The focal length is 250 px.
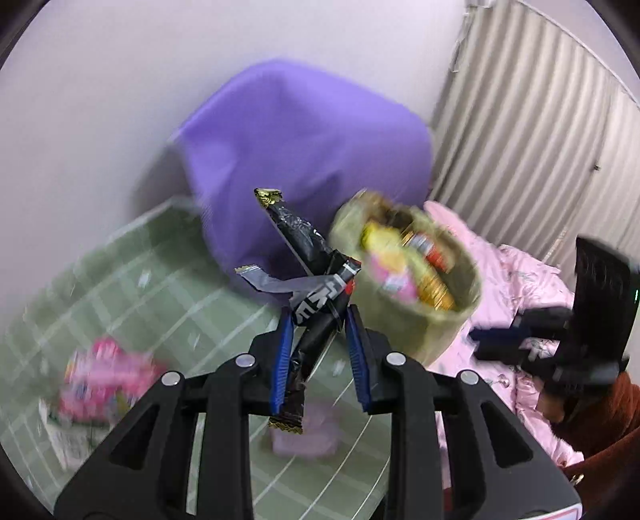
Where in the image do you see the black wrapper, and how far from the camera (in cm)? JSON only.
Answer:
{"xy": [310, 256], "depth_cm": 13.5}

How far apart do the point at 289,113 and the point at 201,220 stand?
17.6cm

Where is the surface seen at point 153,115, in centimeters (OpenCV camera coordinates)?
(-17.3, -15.1, 18.2)

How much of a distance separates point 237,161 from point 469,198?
6.920ft

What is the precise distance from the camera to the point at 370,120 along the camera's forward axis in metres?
0.39

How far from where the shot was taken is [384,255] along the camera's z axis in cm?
29.1

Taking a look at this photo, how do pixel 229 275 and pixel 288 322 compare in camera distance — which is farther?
pixel 229 275

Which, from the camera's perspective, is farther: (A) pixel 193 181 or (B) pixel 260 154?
(B) pixel 260 154

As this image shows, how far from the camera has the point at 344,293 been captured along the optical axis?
12.0cm

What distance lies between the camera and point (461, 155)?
5.313ft

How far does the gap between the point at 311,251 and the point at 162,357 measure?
211 mm

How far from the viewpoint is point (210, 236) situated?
0.737ft

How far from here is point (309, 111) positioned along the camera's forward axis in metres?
0.28

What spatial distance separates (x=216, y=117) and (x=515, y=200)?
84.01 inches

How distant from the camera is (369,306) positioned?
0.25m

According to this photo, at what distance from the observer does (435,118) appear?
1579mm

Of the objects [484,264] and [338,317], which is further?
[484,264]

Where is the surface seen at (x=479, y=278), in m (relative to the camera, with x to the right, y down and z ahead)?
(0.231, 0.028, 0.297)
